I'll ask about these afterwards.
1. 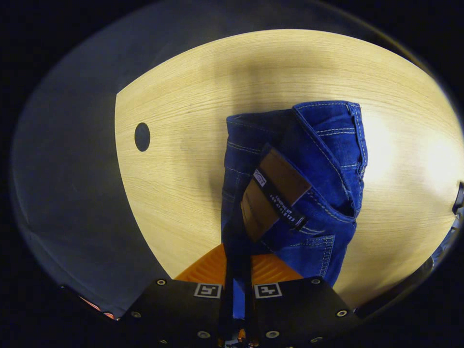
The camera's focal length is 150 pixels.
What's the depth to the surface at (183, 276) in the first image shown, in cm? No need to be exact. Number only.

7

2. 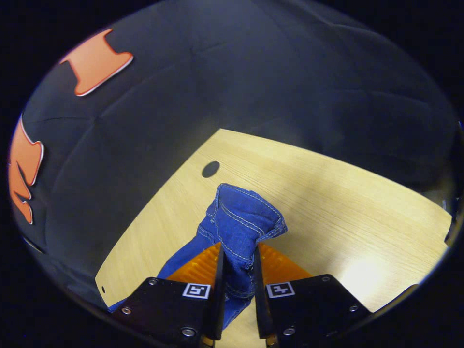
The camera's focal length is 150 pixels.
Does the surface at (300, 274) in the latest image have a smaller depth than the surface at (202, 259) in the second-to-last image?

Yes.

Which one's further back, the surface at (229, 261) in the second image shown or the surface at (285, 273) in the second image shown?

surface at (229, 261) in the second image shown

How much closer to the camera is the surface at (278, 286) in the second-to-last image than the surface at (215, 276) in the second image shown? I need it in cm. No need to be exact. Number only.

2

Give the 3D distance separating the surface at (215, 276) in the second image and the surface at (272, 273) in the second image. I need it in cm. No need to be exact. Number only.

4

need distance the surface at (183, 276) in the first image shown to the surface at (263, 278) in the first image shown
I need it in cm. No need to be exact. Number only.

5

